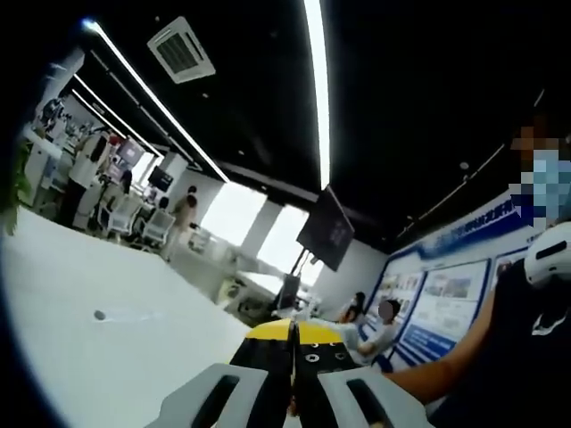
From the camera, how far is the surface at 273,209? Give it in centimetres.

510.6 centimetres

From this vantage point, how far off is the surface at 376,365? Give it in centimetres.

189.6 centimetres

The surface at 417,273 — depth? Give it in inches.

93.2 inches

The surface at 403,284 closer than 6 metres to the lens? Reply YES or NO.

YES

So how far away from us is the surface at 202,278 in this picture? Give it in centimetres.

109.1 centimetres

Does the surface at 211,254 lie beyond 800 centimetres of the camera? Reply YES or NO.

NO

